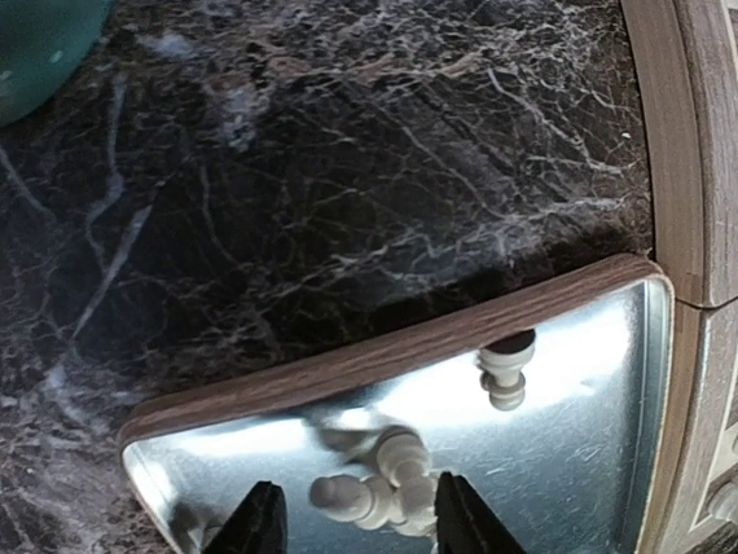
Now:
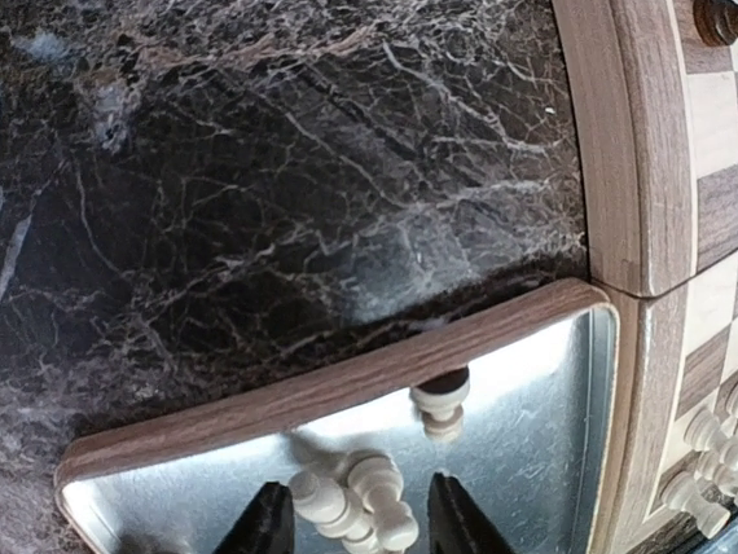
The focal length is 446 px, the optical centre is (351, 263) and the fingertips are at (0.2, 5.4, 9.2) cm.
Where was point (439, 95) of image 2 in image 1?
[534, 117]
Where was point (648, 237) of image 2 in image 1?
[710, 253]
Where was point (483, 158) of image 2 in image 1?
[570, 177]
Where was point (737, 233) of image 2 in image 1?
out of view
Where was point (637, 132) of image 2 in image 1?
[704, 157]
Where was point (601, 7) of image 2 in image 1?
[673, 41]
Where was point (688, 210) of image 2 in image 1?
out of view
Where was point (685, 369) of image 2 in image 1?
[737, 379]
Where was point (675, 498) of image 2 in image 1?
[720, 509]
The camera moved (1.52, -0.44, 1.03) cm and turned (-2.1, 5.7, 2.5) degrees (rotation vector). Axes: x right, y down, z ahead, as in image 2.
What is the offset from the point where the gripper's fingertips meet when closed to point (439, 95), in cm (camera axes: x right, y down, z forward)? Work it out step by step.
Match in image 1: (534, 117)
Lens distortion: too large to triangulate
Depth by eye ≈ 10.2 cm
Right of the camera ≈ 2.1 cm
Down from the camera ≈ -4.1 cm
From the fingertips = (right, down, depth) - fingertips = (2.1, -4.1, 10.2) - (0.2, 5.4, 9.2) = (1.9, -9.5, 1.0) cm
Would the fingertips close on that exact spot? no
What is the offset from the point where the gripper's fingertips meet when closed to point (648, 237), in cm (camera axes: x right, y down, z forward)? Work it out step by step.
Match in image 1: (710, 253)
Lens distortion: too large to triangulate
Depth by eye ≈ 9.8 cm
Right of the camera ≈ 7.7 cm
Down from the camera ≈ -0.7 cm
From the fingertips = (right, down, depth) - fingertips = (7.7, -0.7, 9.8) - (0.2, 5.4, 9.2) = (7.5, -6.1, 0.6) cm
Would the fingertips close on that exact spot? no
